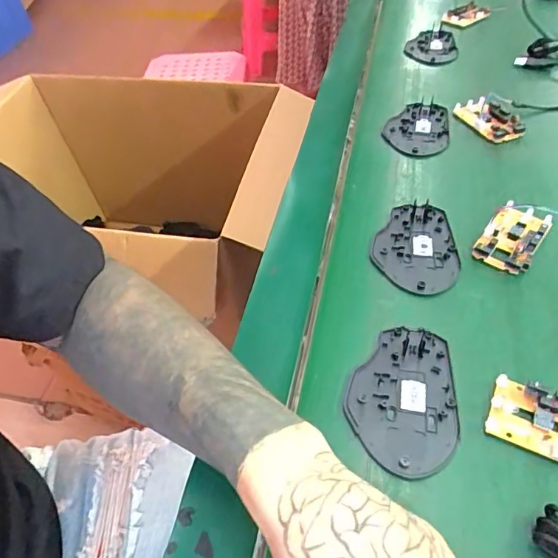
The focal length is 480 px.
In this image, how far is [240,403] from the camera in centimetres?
25.3

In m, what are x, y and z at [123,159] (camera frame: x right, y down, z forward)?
(-0.348, -0.267, 1.072)

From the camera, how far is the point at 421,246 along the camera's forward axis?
1.401 ft

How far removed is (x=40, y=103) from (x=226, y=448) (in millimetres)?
1006

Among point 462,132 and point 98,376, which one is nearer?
point 98,376

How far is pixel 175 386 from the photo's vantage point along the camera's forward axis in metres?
0.27

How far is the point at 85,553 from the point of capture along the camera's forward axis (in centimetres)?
40.5

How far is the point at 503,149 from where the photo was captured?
1.769 ft

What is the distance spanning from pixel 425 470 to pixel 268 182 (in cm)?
79.9

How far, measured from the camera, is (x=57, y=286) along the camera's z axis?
0.29 m

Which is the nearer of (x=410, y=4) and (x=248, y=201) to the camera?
(x=410, y=4)

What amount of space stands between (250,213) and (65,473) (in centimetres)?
72.9

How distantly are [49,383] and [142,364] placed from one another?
3.448ft

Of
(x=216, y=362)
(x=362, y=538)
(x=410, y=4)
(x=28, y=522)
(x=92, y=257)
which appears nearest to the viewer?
(x=362, y=538)

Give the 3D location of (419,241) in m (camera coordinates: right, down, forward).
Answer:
(0.126, -0.034, 0.430)

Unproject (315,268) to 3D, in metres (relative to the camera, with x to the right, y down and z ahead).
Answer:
(0.032, -0.009, 0.414)

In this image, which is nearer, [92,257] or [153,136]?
[92,257]

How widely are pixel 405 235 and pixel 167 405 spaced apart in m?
0.27

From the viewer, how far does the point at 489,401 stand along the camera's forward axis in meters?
0.32

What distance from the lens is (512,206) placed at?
45.8cm

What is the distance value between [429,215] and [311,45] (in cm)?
138.0

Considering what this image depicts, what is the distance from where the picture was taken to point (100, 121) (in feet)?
3.34

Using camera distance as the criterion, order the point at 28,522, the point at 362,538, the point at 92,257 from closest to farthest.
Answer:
the point at 362,538
the point at 92,257
the point at 28,522
